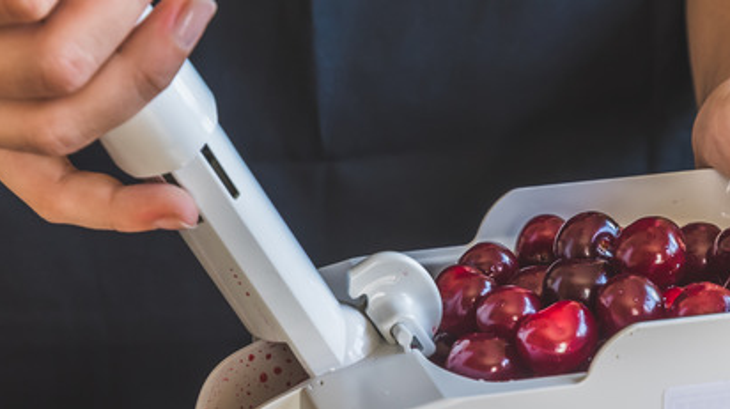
Let me check the distance from the cherry at <557, 339> to the point at <698, 383>. Give it in centimetres. Round it. Answer in JSON.
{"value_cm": 4}
The point at <567, 392> is how far from the camera (centimetres)? Round it. Answer in JSON.
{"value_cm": 56}
distance camera the cherry at <557, 339>
Give it in centimetres. Round it. Answer in JSON.
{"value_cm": 58}
Would the point at <690, 342> be more than 120 centimetres from the camera in this shot? Answer in JSON.
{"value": false}
I need the actual distance from the point at <567, 392> to the point at <240, 220>, not the on-screen one. Give it in centimetres. Round it. Answer in JSON.
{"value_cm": 10}
What is the depth value of the point at <240, 220> (centimetres)? Round it. Answer in JSON.
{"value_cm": 57}
